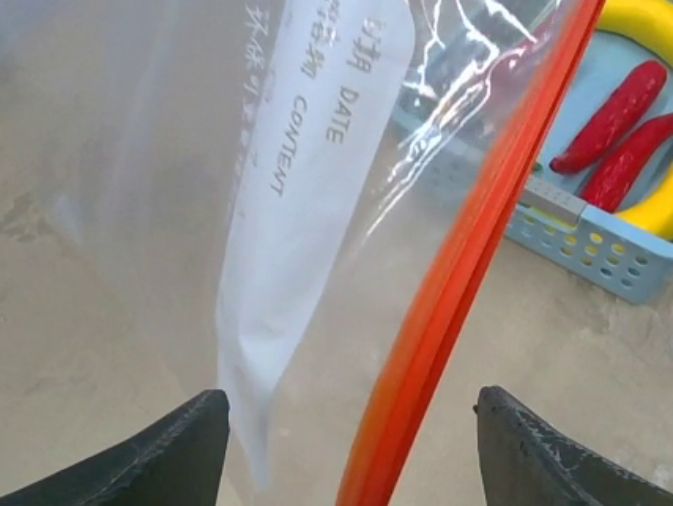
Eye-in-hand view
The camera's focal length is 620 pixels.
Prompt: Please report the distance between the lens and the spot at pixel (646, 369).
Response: It's roughly 372 mm from the lens.

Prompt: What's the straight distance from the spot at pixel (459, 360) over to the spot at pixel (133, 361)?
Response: That's roughly 219 mm.

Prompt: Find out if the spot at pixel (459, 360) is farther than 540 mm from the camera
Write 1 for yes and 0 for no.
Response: 0

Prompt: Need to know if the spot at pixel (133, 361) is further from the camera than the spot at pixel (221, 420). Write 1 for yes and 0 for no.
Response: 1

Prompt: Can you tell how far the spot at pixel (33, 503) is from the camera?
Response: Approximately 82 mm.

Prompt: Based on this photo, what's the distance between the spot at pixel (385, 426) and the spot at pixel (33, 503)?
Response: About 69 mm, straight-line.

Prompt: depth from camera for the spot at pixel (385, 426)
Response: The spot at pixel (385, 426) sits about 128 mm away.

